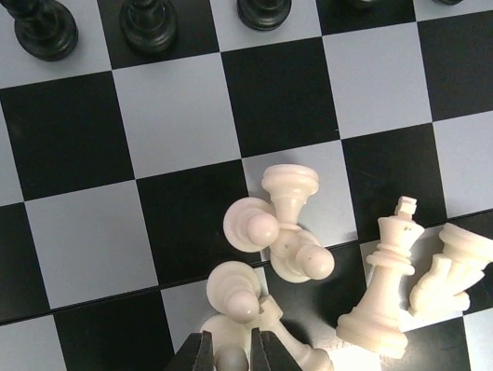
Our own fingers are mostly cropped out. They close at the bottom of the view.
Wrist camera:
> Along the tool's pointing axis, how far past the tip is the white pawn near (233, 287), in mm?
about 10 millimetres
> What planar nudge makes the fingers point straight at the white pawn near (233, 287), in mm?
right: 0 millimetres / up: 14 millimetres
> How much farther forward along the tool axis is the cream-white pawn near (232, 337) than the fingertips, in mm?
about 8 millimetres
